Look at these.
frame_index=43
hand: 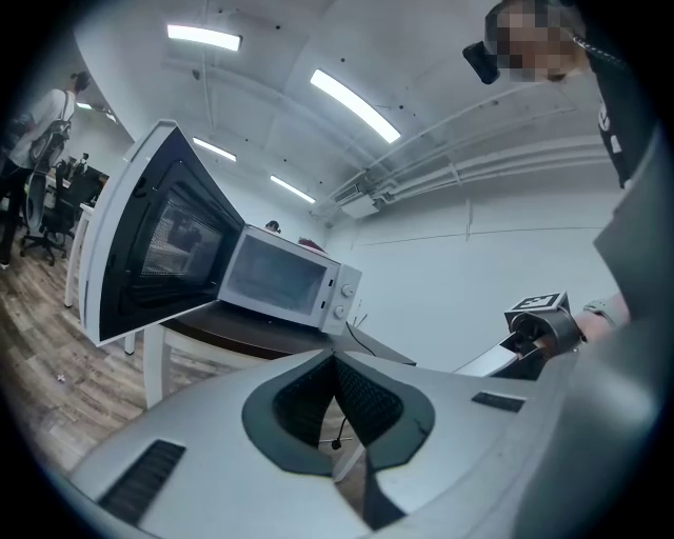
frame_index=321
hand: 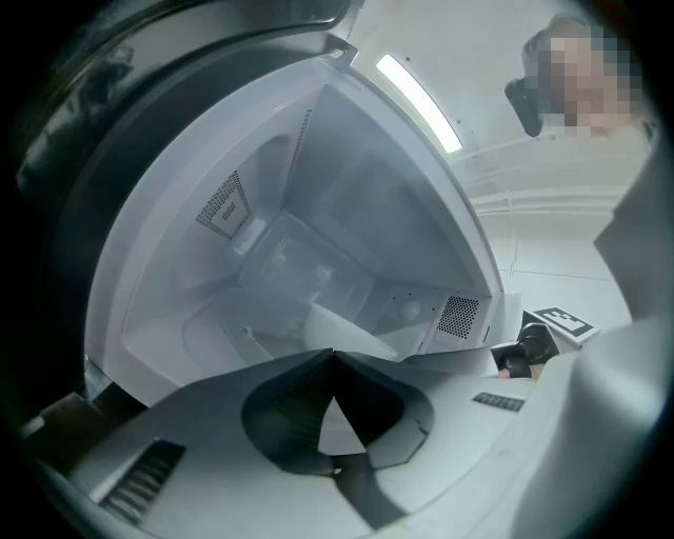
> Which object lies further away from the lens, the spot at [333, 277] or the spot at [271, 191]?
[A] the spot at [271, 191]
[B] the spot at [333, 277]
B
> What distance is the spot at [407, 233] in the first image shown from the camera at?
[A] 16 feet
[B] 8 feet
B
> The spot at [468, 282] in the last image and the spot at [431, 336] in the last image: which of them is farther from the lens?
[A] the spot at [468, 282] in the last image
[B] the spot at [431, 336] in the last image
B
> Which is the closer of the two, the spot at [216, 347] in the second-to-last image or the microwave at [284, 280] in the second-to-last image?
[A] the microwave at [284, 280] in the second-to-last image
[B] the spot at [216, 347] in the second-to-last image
B
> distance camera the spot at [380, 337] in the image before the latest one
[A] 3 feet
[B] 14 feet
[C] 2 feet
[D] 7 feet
D
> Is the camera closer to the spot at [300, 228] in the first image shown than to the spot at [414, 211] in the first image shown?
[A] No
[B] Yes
A
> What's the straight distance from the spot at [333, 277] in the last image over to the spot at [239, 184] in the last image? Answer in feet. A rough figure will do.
1 foot
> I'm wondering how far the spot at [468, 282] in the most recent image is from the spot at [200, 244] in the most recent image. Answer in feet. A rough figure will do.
1 foot
